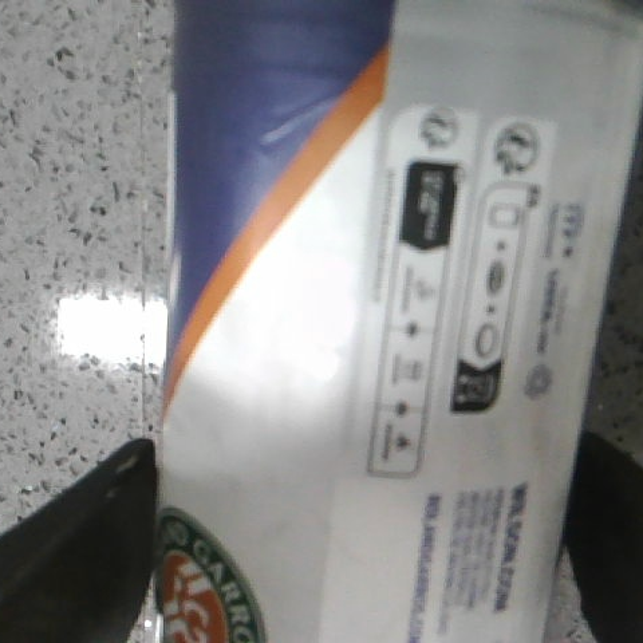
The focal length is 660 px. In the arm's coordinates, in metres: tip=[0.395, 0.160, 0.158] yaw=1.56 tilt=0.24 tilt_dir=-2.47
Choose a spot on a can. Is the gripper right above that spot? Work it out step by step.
Can: pixel (401, 173)
Spot straight below the gripper: (379, 487)
Error right in the image ≈ 0.008 m
Error up in the image ≈ 0.053 m
Image right, in the arm's axes = (cos(yaw), sin(yaw)) = (cos(1.56), sin(1.56)) = (0.011, 1.000)
Image up, in the arm's axes = (-sin(yaw), cos(yaw)) = (-1.000, 0.011)
Move = error right × image right + error up × image up = 0.008 × (0.011, 1.000) + 0.053 × (-1.000, 0.011) = (-0.053, 0.009) m
Target = tip + move = (0.395, 0.160) + (-0.053, 0.009) = (0.342, 0.169) m
Distance to move = √((-0.053)² + 0.009²) = 0.054 m
Lined up (within 0.02 m)? 0.054 ≥ 0.02, so no
